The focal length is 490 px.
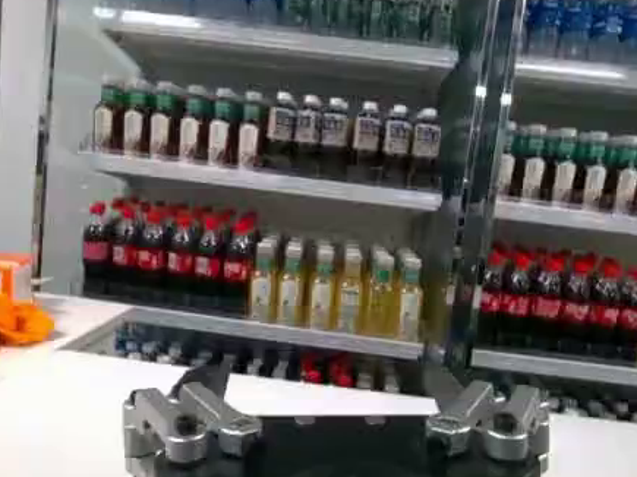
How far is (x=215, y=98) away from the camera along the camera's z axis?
3.910 feet

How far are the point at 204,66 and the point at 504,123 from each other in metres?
0.866

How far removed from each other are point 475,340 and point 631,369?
41.2cm

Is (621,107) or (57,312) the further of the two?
(621,107)

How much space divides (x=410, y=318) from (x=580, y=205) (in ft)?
1.641

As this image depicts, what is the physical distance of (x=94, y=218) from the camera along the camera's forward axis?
1171mm

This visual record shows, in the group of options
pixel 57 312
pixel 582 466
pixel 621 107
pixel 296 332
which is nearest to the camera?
pixel 582 466

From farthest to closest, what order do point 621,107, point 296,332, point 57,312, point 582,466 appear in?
point 621,107 > point 296,332 > point 57,312 > point 582,466

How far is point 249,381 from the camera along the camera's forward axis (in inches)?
25.05

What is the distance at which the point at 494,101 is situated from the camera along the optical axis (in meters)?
1.047

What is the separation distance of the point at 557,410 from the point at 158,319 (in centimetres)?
100.9

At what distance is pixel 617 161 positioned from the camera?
119.1 centimetres

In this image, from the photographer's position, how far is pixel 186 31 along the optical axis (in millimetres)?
1177

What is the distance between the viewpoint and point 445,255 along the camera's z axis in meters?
1.097

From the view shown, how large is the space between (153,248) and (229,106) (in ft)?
1.292

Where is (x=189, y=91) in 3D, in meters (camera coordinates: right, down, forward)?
(-0.319, -0.362, 1.191)

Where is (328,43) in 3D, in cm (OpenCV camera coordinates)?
(2.3, -46.7, 117.0)

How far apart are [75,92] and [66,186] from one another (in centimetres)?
30.9

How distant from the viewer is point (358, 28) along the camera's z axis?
48.20 inches

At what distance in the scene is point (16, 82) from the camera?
1.763m

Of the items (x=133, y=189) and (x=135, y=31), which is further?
(x=133, y=189)

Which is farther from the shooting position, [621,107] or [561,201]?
[621,107]

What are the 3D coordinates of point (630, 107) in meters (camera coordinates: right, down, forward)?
(0.833, -0.350, 1.324)
